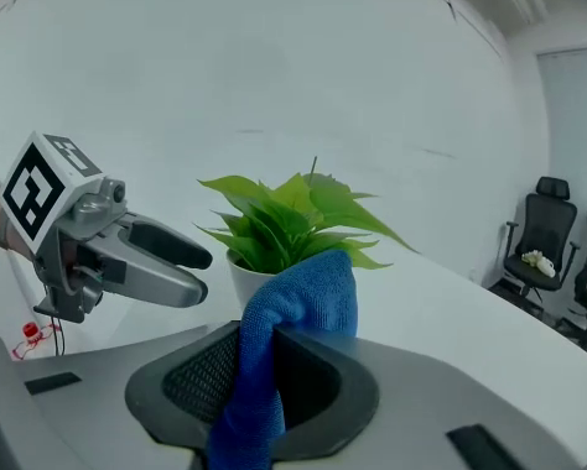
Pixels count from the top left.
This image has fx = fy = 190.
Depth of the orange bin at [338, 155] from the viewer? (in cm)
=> I can't tell, because I don't see any orange bin.
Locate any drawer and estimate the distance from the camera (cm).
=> I can't see the drawer here.
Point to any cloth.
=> [255, 363]
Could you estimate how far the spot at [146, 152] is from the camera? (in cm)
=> 38.3 centimetres
